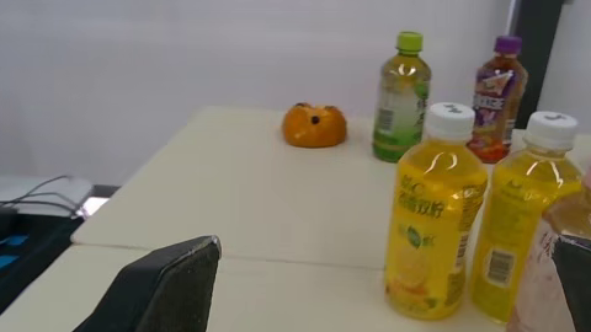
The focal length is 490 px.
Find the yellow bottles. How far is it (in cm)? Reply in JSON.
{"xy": [436, 217], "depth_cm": 31.2}
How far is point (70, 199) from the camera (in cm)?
82.3
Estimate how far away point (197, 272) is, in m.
0.09
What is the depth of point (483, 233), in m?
0.35
